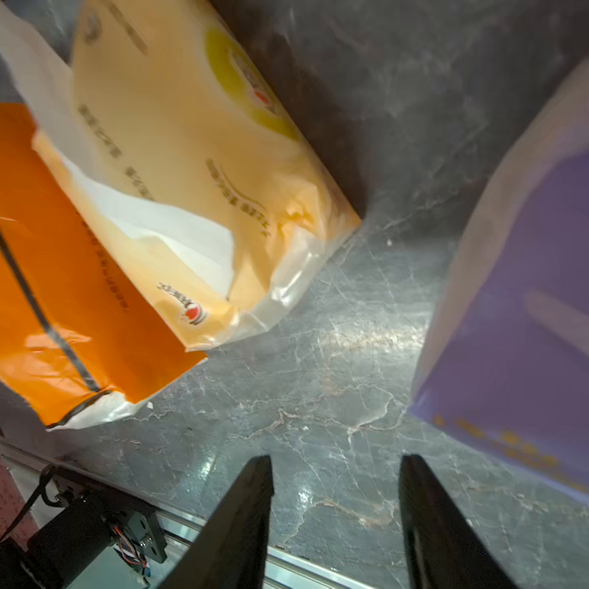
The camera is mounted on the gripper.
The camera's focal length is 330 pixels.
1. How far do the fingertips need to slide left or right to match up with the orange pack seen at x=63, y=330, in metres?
0.129 m to the left
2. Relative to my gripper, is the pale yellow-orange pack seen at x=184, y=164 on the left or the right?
left
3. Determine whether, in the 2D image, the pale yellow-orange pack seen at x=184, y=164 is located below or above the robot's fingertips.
above
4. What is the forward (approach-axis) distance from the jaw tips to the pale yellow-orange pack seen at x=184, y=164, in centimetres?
5.8 cm
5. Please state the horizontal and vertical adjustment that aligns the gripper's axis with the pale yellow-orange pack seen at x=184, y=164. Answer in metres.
0.052 m to the left / 0.073 m up
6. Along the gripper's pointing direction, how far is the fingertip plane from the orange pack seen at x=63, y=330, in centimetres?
6.9 cm
